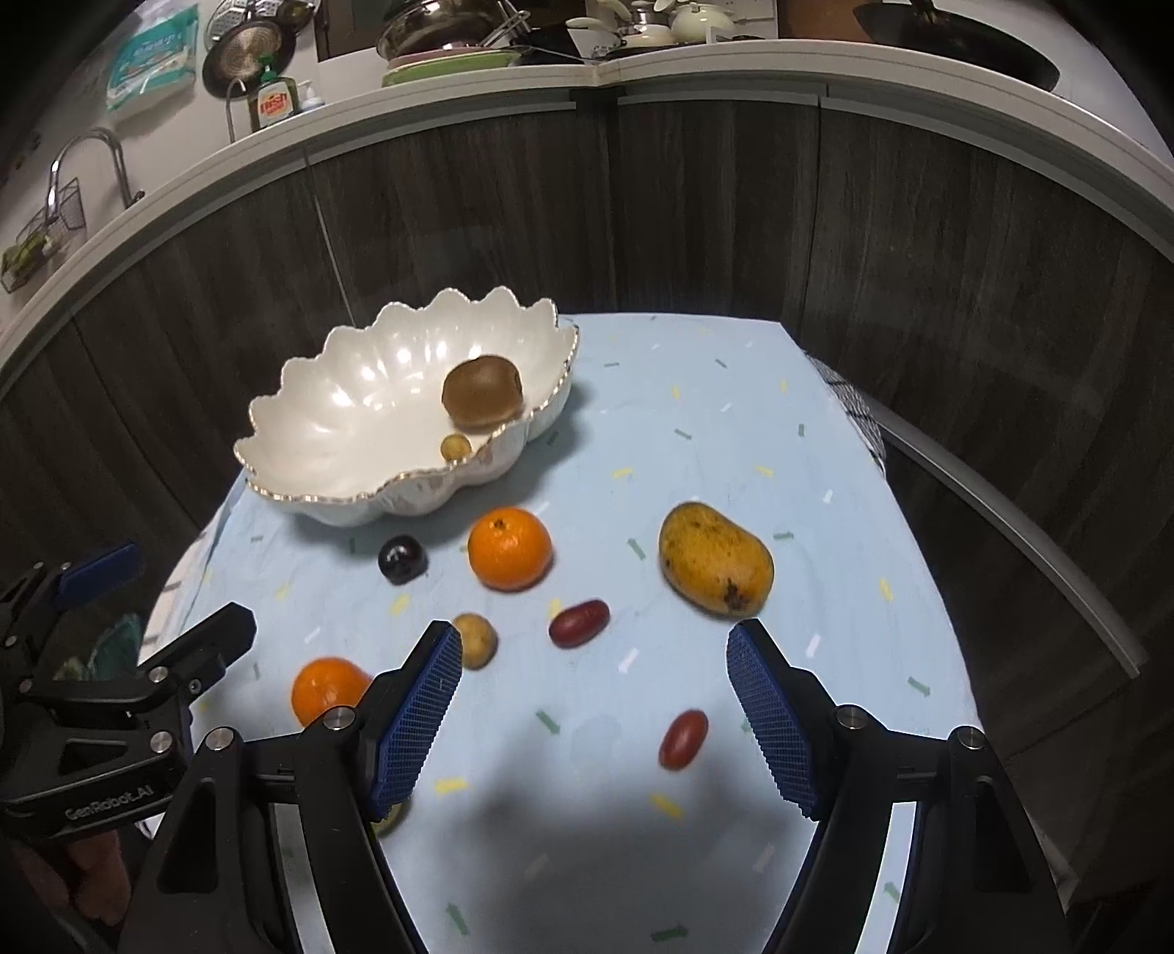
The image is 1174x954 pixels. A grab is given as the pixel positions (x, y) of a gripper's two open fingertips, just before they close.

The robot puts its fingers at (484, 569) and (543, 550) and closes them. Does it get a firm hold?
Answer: No

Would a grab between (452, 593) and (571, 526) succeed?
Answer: Yes

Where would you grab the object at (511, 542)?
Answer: [[457, 581], [569, 538]]

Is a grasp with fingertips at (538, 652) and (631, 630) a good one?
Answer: No

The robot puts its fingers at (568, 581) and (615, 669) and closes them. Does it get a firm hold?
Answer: Yes

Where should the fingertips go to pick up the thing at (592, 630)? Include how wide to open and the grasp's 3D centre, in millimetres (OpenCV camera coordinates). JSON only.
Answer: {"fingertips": [[567, 599], [596, 657]], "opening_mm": 38, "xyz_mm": [-6, 62, 227]}

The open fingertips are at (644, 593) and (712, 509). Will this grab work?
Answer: Yes

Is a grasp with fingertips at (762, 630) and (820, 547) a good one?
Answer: No

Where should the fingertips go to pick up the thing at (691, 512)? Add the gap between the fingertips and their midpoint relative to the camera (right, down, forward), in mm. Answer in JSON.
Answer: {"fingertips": [[646, 539], [782, 594]], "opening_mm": 83, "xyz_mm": [64, 33, 238]}

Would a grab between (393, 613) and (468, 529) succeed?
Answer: No

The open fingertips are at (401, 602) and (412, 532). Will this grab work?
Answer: Yes

